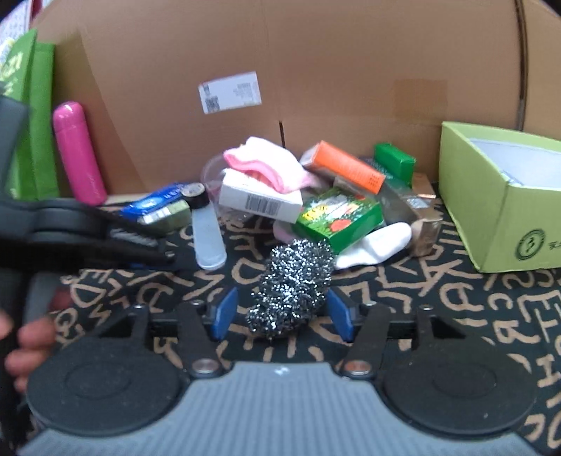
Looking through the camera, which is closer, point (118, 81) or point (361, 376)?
point (361, 376)

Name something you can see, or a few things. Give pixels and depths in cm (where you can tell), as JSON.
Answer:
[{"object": "green bag", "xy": [32, 116]}, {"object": "pink bottle", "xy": [79, 154], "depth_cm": 32.4}, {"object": "open green box", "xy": [498, 207], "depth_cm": 14.0}, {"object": "steel wool scrubber", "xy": [293, 286], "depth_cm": 12.9}]

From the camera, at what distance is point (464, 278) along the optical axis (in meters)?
0.165

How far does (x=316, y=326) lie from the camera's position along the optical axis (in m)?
0.157

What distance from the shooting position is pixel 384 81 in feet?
0.757

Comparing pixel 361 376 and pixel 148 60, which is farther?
pixel 148 60

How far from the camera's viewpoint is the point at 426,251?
18.3 centimetres

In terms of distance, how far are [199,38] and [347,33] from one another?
0.564 feet

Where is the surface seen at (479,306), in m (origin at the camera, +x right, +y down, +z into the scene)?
(0.139, 0.051, 0.141)

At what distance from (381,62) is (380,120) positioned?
6.7 cm

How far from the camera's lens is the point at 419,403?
4.1cm

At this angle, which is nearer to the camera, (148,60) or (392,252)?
(392,252)

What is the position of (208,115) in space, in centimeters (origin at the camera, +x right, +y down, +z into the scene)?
(-9.3, -14.7, 29.2)

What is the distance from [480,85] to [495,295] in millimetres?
232

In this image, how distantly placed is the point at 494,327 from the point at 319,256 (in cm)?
13.3

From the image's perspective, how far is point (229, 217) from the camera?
0.268 m

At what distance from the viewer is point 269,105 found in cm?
27.3

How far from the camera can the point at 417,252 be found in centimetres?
18.5
